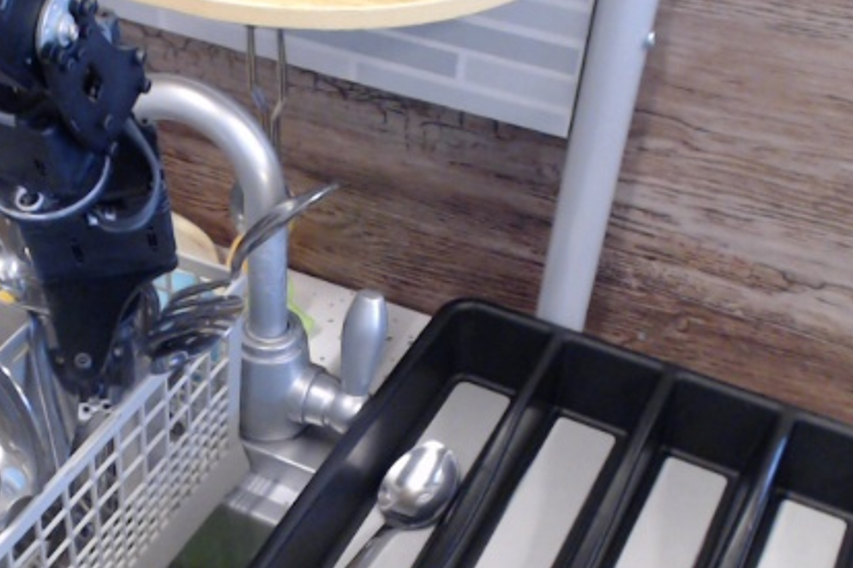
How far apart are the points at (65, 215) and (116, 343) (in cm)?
6.0
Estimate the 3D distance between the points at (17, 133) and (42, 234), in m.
0.046
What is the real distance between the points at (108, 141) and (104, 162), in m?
0.015
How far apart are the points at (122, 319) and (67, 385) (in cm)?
3.6
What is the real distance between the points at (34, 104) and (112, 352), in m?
0.102
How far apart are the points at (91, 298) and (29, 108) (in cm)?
8.0
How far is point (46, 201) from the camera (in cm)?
37.4
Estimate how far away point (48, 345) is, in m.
0.423
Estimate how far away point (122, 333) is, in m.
0.425
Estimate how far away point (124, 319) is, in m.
0.430
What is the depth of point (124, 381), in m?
0.468
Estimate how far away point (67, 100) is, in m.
0.328
